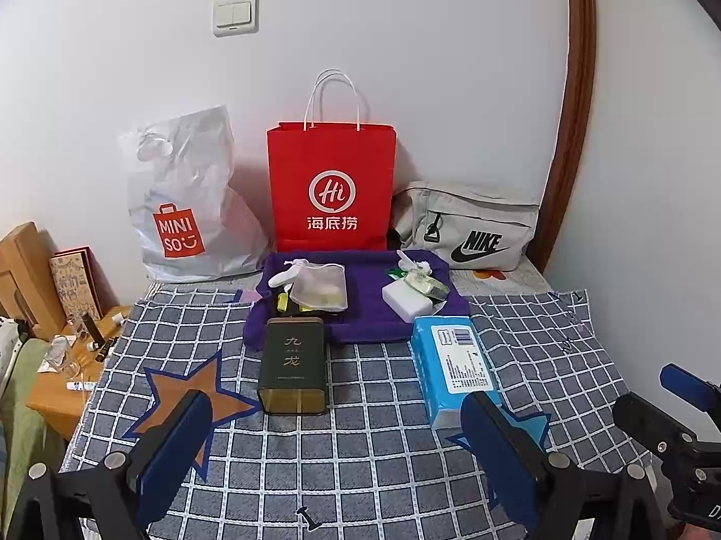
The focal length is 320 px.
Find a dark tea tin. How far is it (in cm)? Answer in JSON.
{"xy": [292, 367], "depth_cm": 36.9}
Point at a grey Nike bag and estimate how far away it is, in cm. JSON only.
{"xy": [470, 231], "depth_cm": 60.1}
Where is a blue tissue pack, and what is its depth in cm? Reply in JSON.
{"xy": [454, 365], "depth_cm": 38.1}
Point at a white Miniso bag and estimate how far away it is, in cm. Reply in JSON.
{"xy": [187, 200], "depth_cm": 44.9}
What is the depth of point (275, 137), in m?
0.484
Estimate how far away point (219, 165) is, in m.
0.444
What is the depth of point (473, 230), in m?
0.599
